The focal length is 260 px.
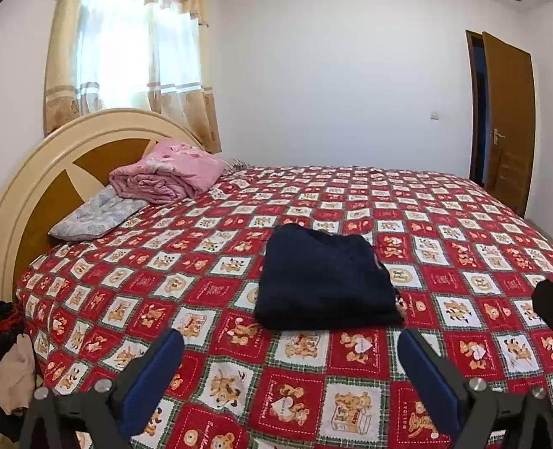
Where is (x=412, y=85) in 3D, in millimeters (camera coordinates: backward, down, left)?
(-1924, -1355, -1236)

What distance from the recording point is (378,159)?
222.1 centimetres

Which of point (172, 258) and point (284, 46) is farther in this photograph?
point (284, 46)

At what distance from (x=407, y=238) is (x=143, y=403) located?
0.666m

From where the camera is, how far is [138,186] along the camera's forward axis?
1103 mm

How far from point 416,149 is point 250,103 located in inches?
63.62

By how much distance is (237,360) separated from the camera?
326 mm

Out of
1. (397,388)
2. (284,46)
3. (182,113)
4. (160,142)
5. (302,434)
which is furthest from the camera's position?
(284,46)

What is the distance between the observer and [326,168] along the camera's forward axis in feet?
5.182

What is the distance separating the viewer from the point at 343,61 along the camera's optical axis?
6.465 ft

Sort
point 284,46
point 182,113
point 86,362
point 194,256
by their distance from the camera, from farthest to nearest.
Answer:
point 284,46
point 182,113
point 194,256
point 86,362

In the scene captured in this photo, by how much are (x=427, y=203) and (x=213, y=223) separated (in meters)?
0.788

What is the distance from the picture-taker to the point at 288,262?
44.4 cm

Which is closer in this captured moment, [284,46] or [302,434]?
[302,434]

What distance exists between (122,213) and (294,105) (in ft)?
5.825

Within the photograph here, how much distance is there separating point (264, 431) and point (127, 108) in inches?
61.91

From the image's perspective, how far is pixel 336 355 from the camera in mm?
316

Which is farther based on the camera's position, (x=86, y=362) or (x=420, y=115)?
(x=420, y=115)

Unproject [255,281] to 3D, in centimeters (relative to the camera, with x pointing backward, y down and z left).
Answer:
(-49.3, 11.1, 4.1)

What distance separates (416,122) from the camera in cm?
204.4

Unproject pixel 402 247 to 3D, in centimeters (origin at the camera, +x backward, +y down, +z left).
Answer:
(-57.5, 5.0, -30.9)

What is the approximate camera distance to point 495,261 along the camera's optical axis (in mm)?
464

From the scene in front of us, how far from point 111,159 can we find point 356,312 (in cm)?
135.4
